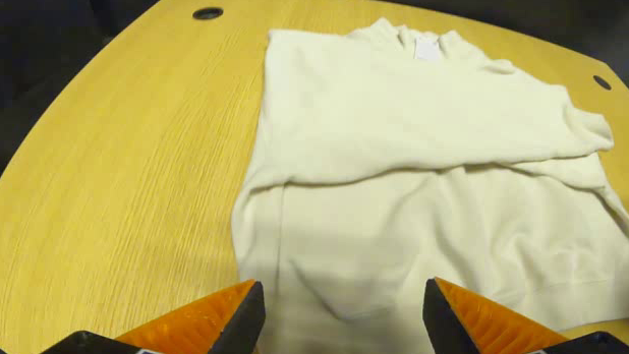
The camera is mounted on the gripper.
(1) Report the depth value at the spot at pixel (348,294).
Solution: 22.1 cm
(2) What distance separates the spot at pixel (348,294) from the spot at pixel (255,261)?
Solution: 7.3 cm
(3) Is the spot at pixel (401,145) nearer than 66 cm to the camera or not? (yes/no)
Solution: Yes
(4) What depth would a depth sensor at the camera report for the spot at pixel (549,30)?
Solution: 51.8 cm
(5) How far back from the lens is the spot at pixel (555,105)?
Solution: 36.8 cm
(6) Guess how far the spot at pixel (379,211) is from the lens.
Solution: 26.7 cm
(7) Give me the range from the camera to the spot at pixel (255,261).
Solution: 23.5 cm
